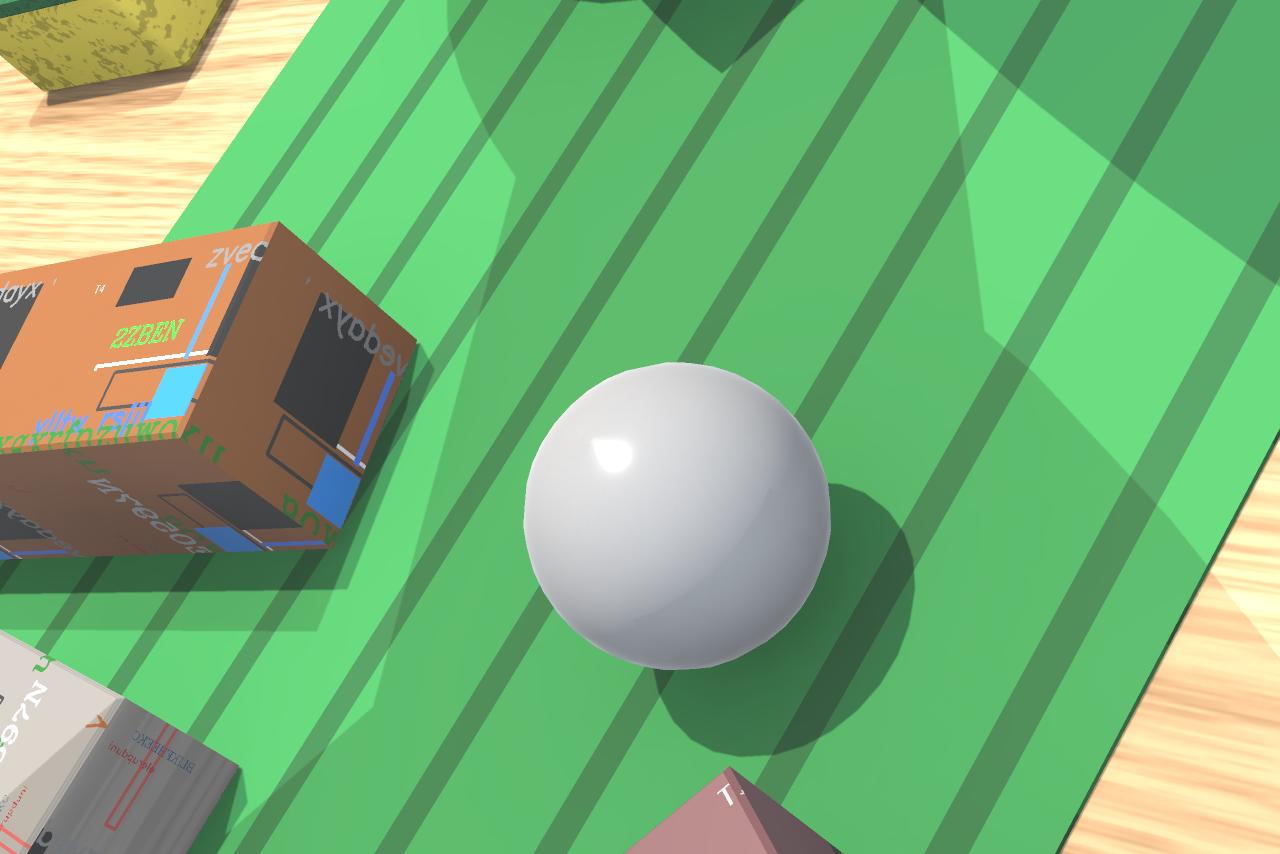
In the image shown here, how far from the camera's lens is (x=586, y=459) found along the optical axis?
266 millimetres

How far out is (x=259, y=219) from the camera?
439 millimetres

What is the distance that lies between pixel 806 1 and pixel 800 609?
129mm

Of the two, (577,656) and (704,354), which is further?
(704,354)

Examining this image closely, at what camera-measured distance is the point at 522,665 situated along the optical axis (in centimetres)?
31.6

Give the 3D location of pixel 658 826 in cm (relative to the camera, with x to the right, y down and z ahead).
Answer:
(0.2, 4.6, 23.0)

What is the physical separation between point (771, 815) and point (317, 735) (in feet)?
0.415

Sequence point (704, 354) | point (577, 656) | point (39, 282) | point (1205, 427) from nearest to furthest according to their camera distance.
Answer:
point (1205, 427) → point (577, 656) → point (704, 354) → point (39, 282)

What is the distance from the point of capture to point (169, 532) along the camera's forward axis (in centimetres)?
37.7

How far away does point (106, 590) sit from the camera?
396mm

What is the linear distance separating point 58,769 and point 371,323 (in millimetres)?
98

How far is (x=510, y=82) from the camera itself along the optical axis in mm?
409

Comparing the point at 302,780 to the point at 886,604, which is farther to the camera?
the point at 302,780

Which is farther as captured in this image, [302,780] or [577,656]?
[302,780]

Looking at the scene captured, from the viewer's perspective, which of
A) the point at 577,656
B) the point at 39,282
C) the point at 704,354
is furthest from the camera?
the point at 39,282

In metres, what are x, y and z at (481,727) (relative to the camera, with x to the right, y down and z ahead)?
(-0.025, 0.047, 0.314)

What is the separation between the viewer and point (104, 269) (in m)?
0.381

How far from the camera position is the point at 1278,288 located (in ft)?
0.884

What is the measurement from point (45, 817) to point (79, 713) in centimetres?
1.8

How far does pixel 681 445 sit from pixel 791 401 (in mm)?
53

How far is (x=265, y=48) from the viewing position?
48.3 centimetres

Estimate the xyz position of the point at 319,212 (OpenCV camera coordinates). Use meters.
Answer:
(-0.068, -0.045, 0.426)

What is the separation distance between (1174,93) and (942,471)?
0.068m
